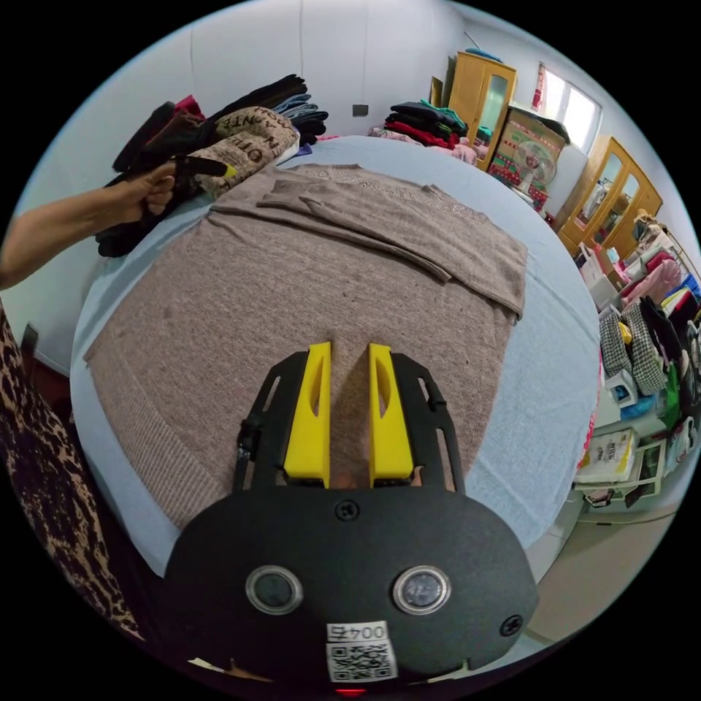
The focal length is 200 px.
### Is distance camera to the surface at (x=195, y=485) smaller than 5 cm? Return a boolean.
False

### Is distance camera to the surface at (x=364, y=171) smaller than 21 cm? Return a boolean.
False

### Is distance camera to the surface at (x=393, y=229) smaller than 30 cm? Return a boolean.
True

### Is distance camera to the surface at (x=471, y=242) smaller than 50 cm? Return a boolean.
True

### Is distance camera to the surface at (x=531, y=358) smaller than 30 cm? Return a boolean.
True

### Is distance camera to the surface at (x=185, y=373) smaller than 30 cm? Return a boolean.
True

